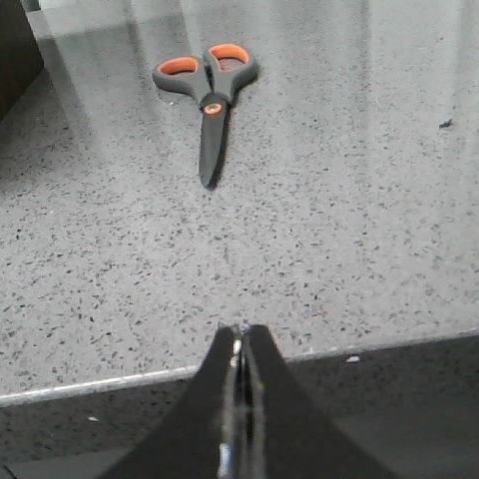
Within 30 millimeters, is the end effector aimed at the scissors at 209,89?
no

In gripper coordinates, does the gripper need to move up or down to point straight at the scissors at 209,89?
up

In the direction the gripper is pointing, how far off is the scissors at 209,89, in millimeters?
roughly 255 millimeters

